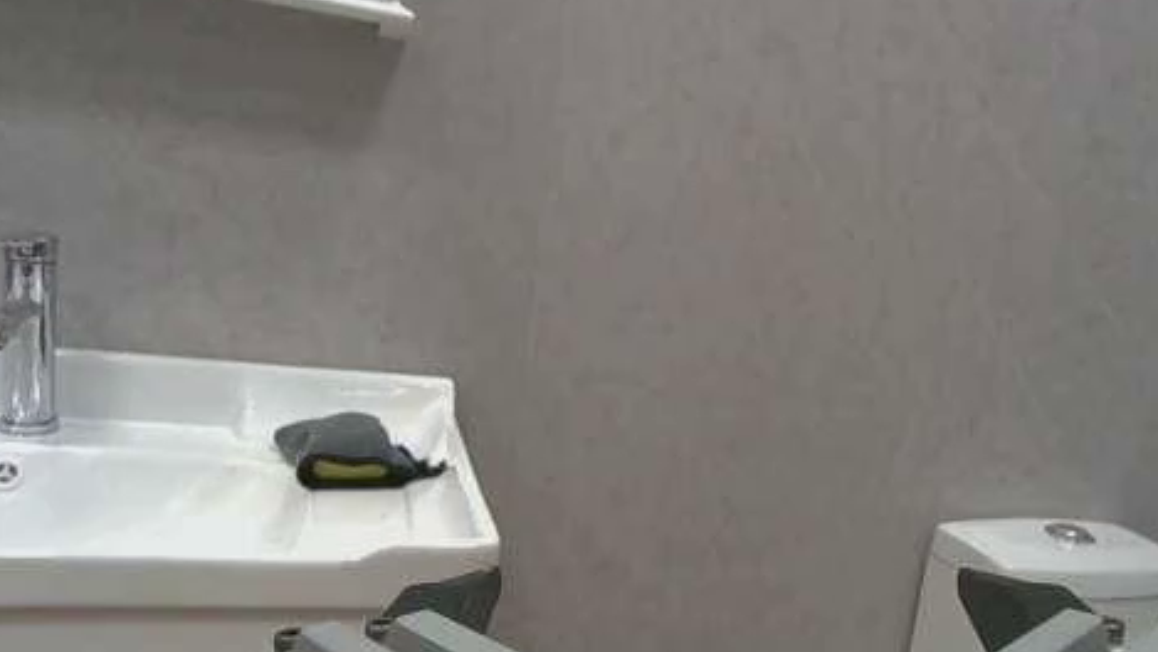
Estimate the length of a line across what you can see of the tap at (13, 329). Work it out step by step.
True size ≈ 19.2 cm
Edge pixels: (12, 238), (15, 435)
Size in pixels = √((15 - 12)² + (435 - 238)²) = 197 px
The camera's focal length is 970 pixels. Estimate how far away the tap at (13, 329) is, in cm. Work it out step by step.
Distance = focal length × true size / size in pixels = 970 × 19.2 / 197 = 94.5 cm
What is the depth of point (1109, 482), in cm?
145.6
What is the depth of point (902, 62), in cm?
123.6
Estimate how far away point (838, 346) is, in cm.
127.6
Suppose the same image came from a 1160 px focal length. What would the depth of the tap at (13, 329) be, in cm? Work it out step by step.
Distance = focal length × true size / size in pixels = 1160 × 19.2 / 197 = 113.1 cm
